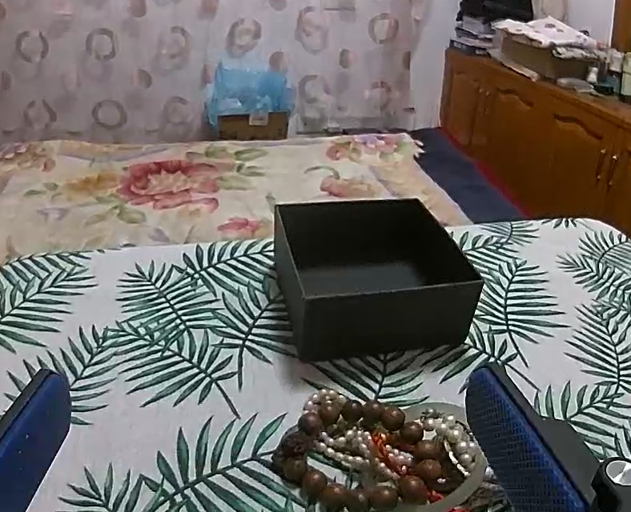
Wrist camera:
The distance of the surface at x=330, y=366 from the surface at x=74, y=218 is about 0.9 m.
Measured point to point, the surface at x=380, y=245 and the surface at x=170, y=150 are 1.1 m apart.
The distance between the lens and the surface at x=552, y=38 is 1.6 m.
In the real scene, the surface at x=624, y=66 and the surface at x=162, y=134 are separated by 2.0 m, point to point.
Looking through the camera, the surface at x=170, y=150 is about 1.4 m away.
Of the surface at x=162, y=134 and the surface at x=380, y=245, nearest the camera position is the surface at x=380, y=245.
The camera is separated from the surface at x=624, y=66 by 1.6 m.
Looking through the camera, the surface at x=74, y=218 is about 1.0 m away.
